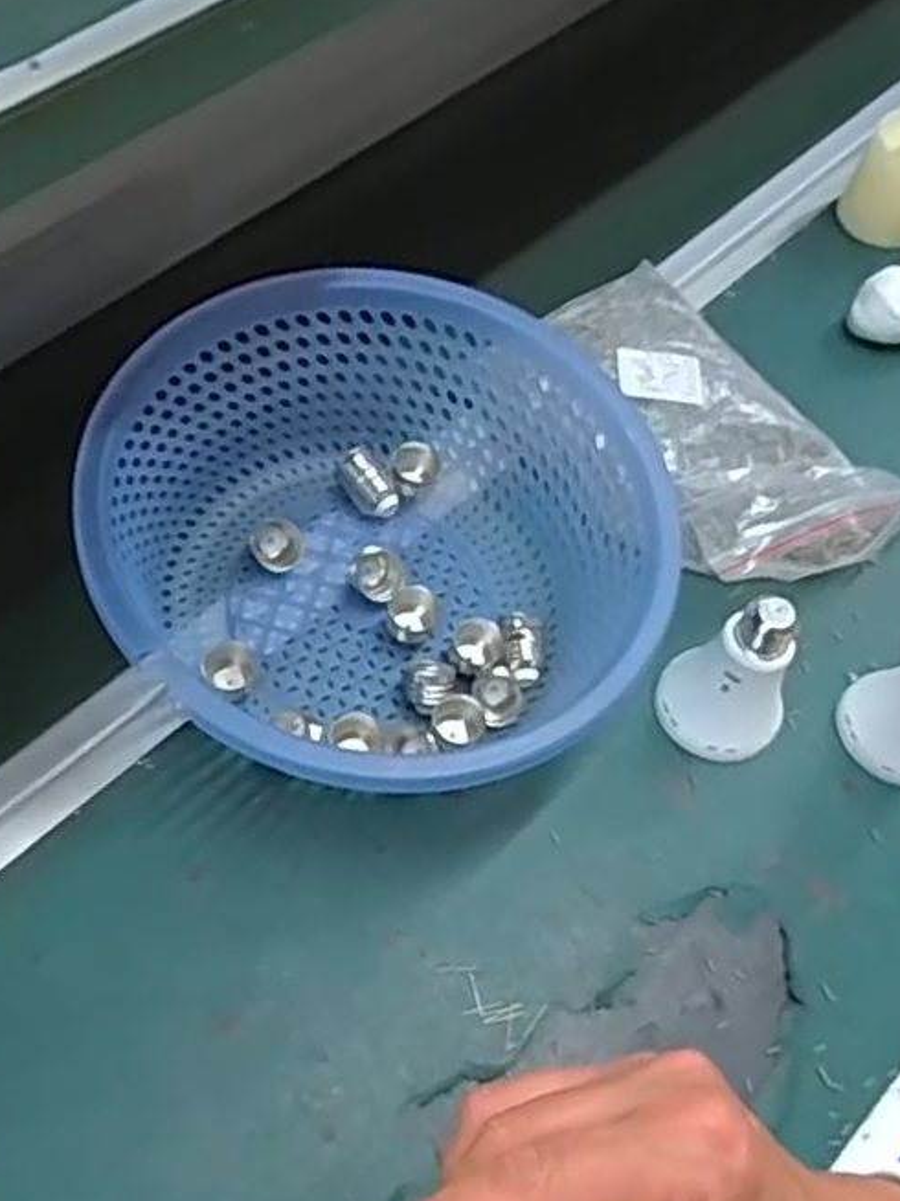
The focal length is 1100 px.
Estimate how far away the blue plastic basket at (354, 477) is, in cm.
54.5
